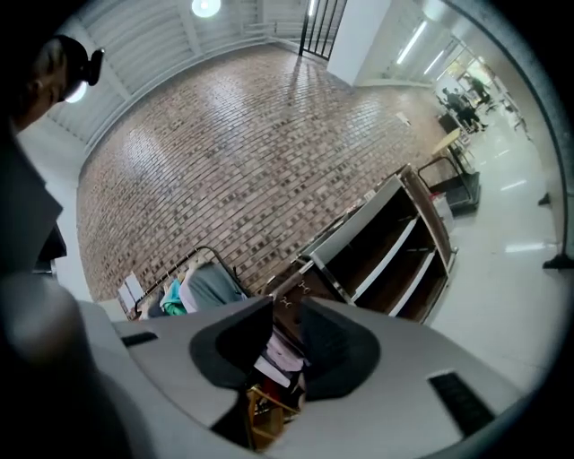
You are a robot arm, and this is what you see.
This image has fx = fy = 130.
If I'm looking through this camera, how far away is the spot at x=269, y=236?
Approximately 1062 mm
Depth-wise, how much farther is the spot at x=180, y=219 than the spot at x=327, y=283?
Approximately 454 mm
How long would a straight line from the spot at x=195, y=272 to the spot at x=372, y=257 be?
Approximately 1029 mm
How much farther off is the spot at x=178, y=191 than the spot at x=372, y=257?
Approximately 320 mm
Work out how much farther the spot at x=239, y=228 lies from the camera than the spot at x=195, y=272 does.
Approximately 407 mm
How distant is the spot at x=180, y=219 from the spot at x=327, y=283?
Approximately 1249 mm
